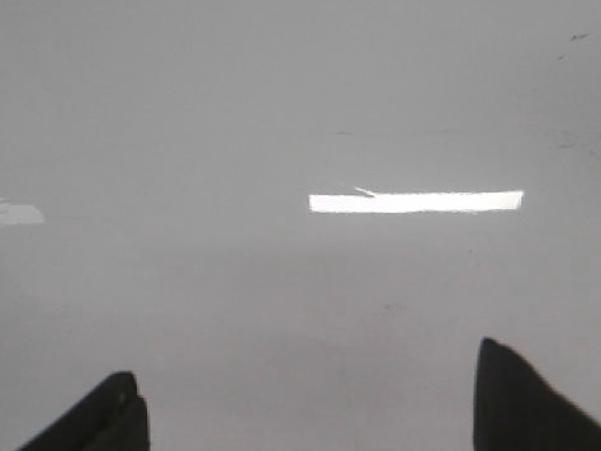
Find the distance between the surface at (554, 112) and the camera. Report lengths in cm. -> roughly 35.0 cm
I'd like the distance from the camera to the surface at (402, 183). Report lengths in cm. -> roughly 35.7 cm
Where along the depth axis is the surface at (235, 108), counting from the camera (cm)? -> roughly 36.8 cm
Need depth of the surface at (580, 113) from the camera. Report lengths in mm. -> roughly 349 mm
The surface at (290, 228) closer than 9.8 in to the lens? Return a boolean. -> false
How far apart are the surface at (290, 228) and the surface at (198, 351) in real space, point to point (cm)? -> roughly 9.0 cm
